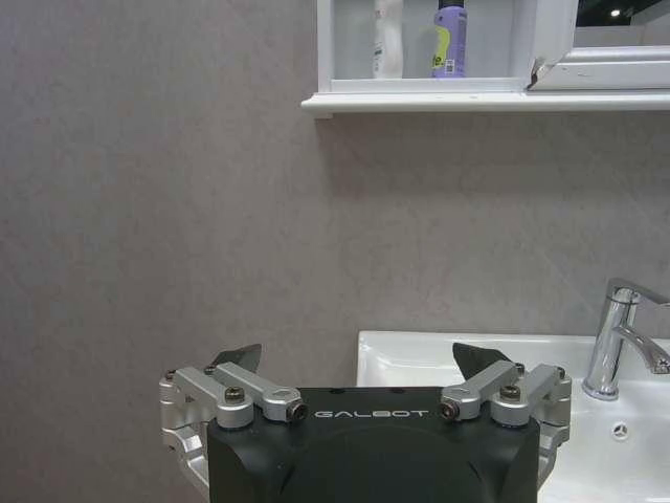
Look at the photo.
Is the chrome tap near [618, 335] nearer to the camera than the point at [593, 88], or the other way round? point at [593, 88]
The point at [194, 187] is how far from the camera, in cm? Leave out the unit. 71.3
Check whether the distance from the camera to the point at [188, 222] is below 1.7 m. Yep
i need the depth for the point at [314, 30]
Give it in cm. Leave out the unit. 63.8
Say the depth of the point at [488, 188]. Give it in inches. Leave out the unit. 26.4
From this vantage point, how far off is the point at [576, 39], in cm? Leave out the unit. 54.5
